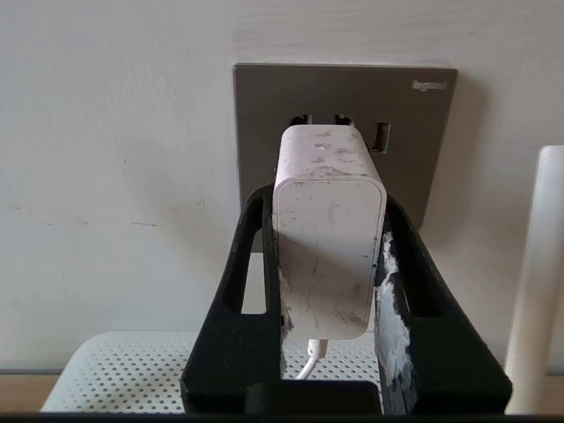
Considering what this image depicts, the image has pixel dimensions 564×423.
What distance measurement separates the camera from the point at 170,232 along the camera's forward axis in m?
0.190

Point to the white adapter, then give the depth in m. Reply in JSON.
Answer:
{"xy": [329, 235], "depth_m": 0.098}

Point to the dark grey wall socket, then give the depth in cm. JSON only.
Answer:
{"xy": [418, 147], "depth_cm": 15.9}

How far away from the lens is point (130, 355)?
0.706ft

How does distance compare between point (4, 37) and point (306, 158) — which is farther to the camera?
point (4, 37)

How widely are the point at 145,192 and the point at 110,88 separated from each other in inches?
1.87

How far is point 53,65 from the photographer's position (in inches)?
6.03

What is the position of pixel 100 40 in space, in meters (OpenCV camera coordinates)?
(-0.069, -0.065, 0.148)

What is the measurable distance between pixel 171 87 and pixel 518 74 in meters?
0.138

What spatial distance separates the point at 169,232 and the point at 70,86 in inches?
3.00

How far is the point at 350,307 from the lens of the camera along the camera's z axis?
4.28 inches

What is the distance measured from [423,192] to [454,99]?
4.1 centimetres

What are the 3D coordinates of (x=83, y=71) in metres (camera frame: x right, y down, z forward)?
(-0.079, -0.056, 0.154)

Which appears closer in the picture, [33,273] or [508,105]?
[508,105]

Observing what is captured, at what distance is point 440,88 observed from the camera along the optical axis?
14.7 centimetres

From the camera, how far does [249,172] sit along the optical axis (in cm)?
16.6

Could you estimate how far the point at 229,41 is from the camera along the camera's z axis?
0.480 ft

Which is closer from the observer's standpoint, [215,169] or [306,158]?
[306,158]

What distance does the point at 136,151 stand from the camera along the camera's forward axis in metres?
0.170
